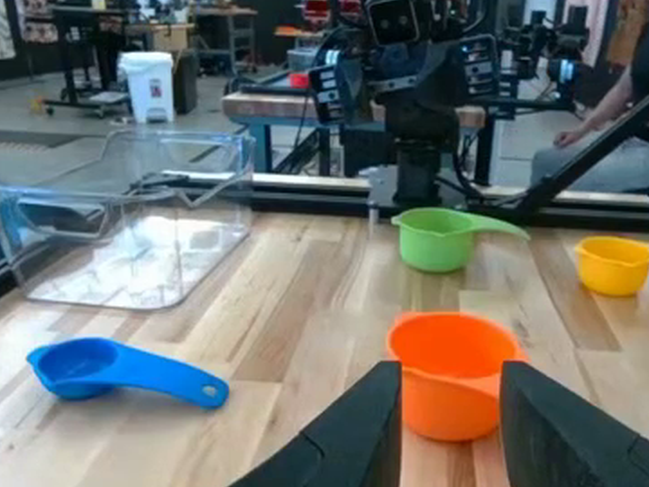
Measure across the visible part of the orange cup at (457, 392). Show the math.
Actual size: about 8.9 cm
Endpoints: (457, 312), (457, 441)
Apparent size = 441 - 312 = 129 px
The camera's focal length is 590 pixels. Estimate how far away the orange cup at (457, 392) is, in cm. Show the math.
Depth = focal length * actual size / apparent size = 590 * 8.9 / 129 = 40.7 cm
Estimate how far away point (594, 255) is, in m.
0.575
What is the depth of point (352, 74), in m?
0.550
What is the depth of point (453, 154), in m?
0.735
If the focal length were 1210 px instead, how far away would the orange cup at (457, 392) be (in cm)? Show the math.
Depth = focal length * actual size / apparent size = 1210 * 8.9 / 129 = 83.5 cm
